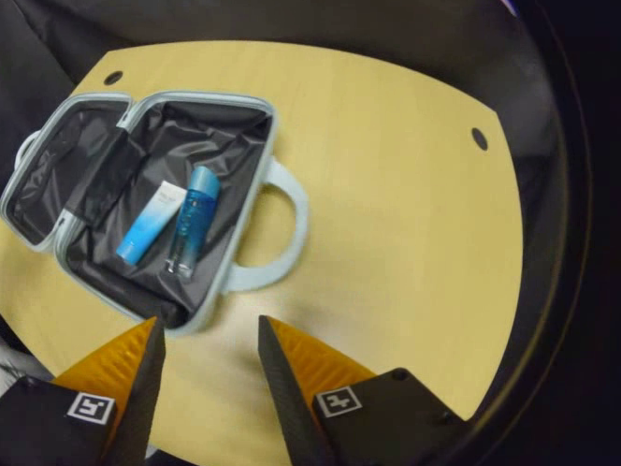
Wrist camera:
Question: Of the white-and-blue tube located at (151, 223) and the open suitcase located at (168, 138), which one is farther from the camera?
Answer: The open suitcase

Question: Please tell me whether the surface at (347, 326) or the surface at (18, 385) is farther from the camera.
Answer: The surface at (347, 326)

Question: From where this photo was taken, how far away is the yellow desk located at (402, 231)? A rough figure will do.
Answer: Roughly 35 cm

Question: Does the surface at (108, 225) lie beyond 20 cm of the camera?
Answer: Yes

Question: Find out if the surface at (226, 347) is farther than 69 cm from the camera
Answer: No

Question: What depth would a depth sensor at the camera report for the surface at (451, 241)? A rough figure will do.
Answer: Roughly 35 cm

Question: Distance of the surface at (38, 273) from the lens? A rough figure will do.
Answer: Roughly 33 cm

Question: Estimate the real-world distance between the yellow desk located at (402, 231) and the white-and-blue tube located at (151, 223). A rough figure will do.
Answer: Roughly 32 cm

